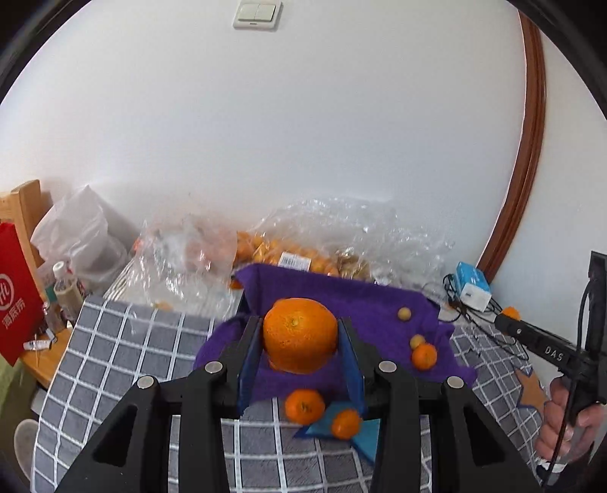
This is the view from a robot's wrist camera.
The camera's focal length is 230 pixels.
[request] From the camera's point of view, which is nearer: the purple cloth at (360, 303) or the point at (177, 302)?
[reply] point at (177, 302)
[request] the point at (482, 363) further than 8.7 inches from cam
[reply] Yes
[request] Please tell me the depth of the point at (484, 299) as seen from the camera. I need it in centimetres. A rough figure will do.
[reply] 45
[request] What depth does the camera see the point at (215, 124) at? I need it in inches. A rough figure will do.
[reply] 15
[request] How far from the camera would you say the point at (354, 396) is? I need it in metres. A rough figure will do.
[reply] 0.07
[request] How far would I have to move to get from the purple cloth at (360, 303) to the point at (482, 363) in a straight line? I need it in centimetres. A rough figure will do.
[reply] 27
